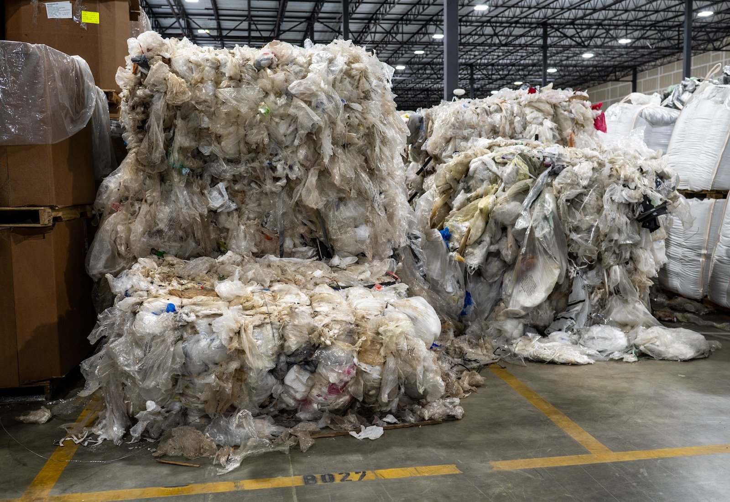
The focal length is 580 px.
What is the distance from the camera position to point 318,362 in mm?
3387

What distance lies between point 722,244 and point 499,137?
268 cm

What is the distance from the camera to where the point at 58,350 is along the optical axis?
13.2ft

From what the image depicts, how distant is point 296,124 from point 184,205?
1014 millimetres

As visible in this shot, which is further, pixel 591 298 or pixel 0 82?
pixel 591 298

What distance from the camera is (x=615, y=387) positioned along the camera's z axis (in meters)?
4.32

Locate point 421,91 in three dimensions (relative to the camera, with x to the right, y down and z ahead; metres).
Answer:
(3.16, -8.89, 32.38)

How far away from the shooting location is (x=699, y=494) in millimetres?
2822

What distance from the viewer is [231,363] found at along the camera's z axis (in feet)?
10.8

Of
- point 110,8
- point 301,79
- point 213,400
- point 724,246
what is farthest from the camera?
point 724,246

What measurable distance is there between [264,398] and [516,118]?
4946 millimetres

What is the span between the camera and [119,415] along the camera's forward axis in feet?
11.7

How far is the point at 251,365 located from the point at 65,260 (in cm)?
186

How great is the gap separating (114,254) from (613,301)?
4378 millimetres

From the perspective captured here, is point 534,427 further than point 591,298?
No

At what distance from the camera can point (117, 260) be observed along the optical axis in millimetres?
4305

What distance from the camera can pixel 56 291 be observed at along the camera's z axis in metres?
4.04

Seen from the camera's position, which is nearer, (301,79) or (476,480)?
(476,480)

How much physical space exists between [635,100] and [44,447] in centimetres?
853

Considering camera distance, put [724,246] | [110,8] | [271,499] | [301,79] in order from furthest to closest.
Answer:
[724,246]
[110,8]
[301,79]
[271,499]

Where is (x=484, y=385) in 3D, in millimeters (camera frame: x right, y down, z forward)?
(904, 1017, 4395)

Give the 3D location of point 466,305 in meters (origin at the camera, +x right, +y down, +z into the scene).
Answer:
(0.94, 0.51, 5.44)

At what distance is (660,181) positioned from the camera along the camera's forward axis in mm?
5508
